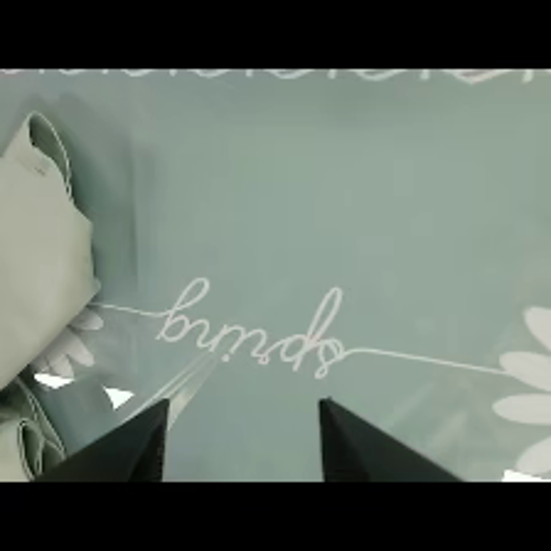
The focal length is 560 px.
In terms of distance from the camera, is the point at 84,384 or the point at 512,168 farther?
the point at 84,384

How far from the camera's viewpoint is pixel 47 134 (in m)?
0.273

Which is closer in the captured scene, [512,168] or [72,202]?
[512,168]

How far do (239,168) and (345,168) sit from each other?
0.150 ft

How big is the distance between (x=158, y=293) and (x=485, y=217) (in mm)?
150

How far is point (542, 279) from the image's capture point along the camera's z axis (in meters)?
0.214

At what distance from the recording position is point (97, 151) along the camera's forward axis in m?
0.267

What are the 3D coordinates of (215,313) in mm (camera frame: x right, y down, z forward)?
(-11, 3, 269)

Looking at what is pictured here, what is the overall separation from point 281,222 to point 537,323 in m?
0.109

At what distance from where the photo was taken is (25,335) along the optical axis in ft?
1.039

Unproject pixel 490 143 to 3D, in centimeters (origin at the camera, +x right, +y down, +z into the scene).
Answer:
(9.2, -6.0, 20.7)

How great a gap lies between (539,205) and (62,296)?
8.90 inches

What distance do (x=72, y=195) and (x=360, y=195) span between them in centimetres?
14.3

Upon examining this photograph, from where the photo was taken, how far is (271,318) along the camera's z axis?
259mm

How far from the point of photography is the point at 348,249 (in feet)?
0.778

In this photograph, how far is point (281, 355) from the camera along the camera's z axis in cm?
26.3

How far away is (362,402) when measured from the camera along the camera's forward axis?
10.04 inches

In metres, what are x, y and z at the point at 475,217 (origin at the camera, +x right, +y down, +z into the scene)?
(0.091, -0.034, 0.216)

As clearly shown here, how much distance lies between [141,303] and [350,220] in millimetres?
113

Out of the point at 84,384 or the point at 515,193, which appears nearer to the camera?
the point at 515,193

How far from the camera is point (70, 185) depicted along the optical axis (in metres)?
0.278
